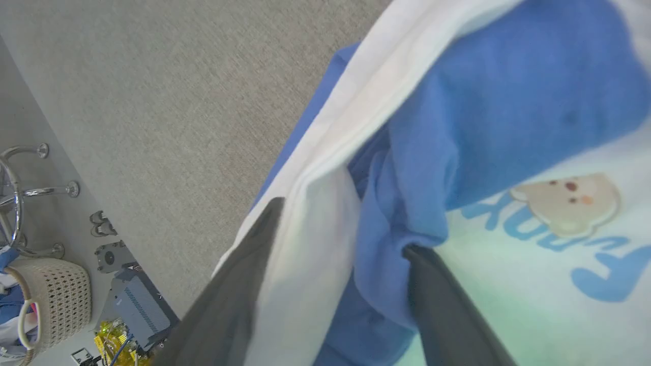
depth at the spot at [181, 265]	16 centimeters.
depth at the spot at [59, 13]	18 centimeters.
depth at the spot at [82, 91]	18 centimeters.
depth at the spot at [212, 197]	14 centimeters.
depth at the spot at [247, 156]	14 centimeters.
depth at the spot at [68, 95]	19 centimeters.
